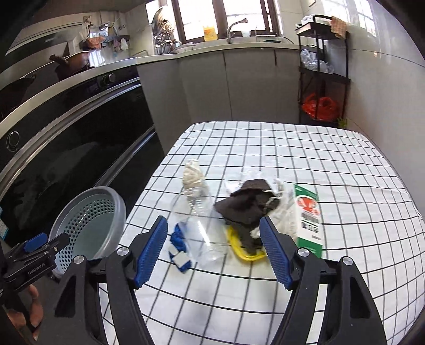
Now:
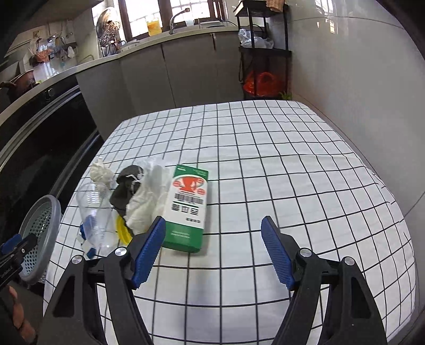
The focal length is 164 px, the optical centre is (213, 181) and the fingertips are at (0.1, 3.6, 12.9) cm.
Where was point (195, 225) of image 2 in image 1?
[318, 241]
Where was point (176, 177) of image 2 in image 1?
[297, 197]
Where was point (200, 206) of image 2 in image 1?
[318, 225]
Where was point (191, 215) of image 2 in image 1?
[314, 233]
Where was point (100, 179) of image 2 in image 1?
[196, 184]
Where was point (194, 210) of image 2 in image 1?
[315, 229]
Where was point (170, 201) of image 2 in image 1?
[299, 219]
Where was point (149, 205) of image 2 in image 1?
[283, 222]
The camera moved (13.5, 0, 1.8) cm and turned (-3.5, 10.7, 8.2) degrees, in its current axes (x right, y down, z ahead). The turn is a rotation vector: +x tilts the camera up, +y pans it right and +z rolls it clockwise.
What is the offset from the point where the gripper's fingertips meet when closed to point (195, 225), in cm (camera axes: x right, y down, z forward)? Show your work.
Same point in image 1: (318, 241)
Lens distortion: too large to triangulate
Depth by eye ≈ 18.6 cm
Right of the camera ≈ -2.1 cm
Down from the camera ≈ 5.2 cm
Offset = (right, down, depth) − fingertips = (-2.1, 5.2, 18.6) − (0.1, 3.6, 12.9) = (-2.2, 1.6, 5.7) cm
Would closing now pinch that exact spot? no
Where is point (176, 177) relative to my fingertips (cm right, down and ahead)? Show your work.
Same point in image 1: (297, 197)
Lens distortion: too large to triangulate
Depth by eye ≈ 22.1 cm
Right of the camera = (x − centre x) × depth ÷ focal length = (176 − 213) × 22.1 ÷ 164 = -5.0 cm
Down from the camera = (y − centre y) × depth ÷ focal length = (177 − 181) × 22.1 ÷ 164 = -0.5 cm
Offset = (right, down, depth) − fingertips = (-5.0, -0.5, 22.1) − (0.1, 3.6, 12.9) = (-5.1, -4.1, 9.2) cm
Would closing now pinch that exact spot? no
